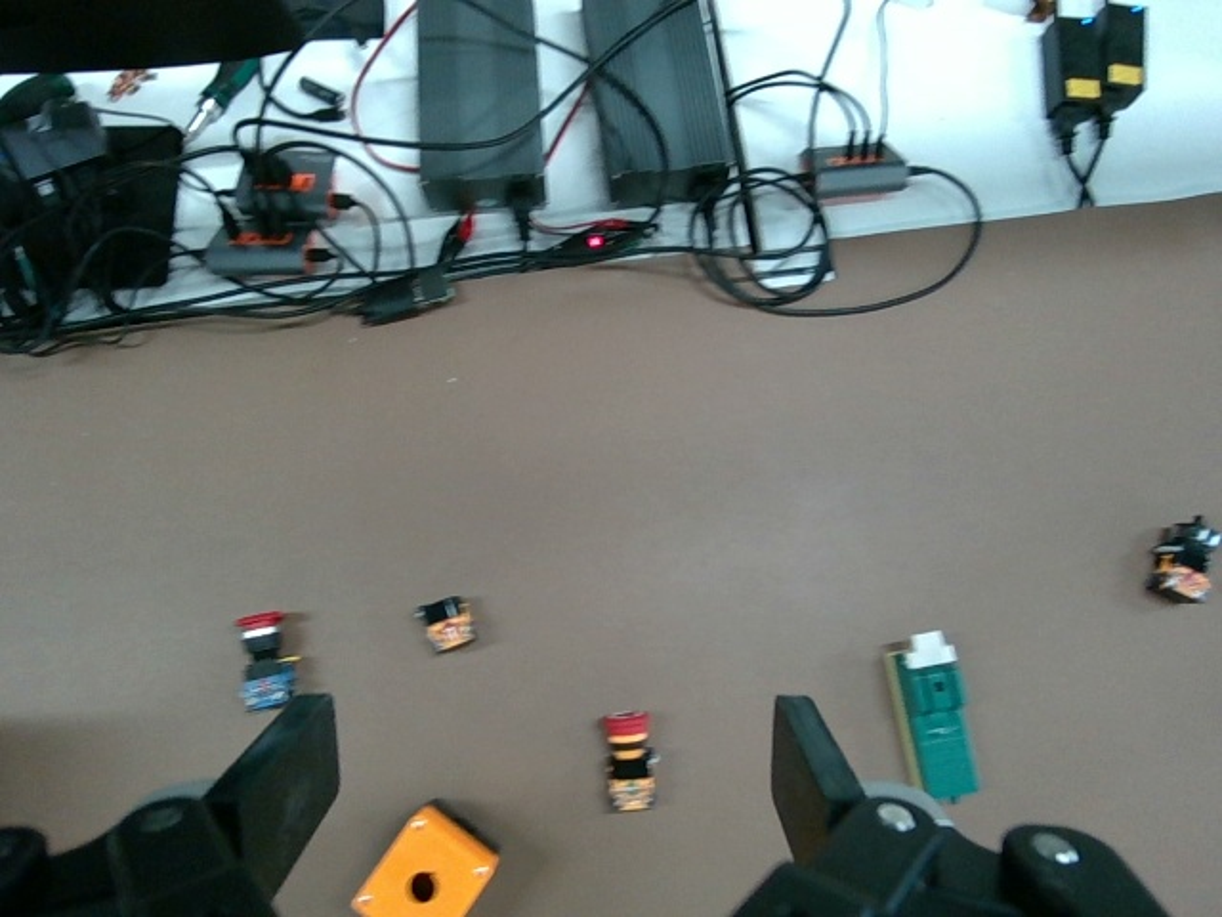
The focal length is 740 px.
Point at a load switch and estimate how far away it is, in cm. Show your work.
Location: (934, 715)
Edges: (917, 635), (946, 801)
Apparent span = sqrt((946 - 917)^2 + (801 - 635)^2) = 169 px
Physical span ≈ 13.6 cm
Depth = focal length * physical span / apparent span = 740 * 13.6 / 169 = 59.6 cm
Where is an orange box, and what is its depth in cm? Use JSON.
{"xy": [422, 883], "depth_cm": 55.2}
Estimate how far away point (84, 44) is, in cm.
57.8
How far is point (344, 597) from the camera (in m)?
0.65
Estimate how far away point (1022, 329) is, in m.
0.72
